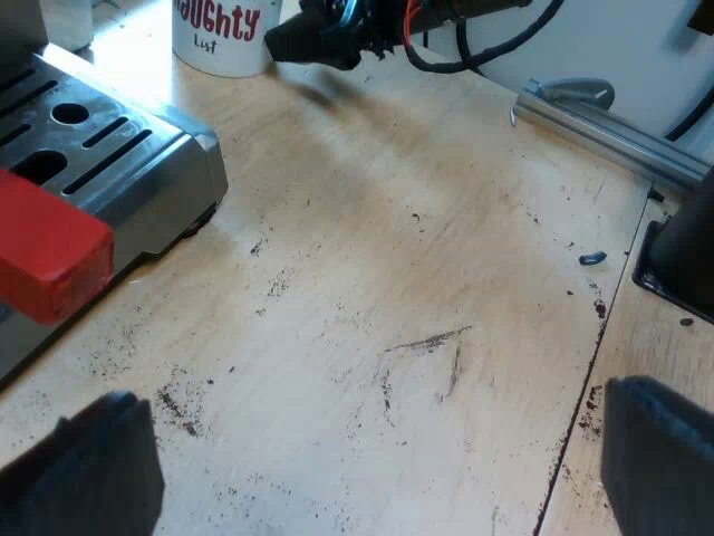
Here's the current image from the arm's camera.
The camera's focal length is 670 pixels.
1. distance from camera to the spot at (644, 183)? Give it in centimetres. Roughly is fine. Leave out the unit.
57
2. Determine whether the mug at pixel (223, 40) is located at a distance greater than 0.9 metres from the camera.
no
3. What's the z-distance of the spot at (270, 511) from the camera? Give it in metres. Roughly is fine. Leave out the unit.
0.31
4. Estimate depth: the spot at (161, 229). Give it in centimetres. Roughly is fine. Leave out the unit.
37
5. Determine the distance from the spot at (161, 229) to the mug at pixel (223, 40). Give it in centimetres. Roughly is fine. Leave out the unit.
20
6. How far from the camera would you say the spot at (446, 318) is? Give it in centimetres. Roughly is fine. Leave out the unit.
42
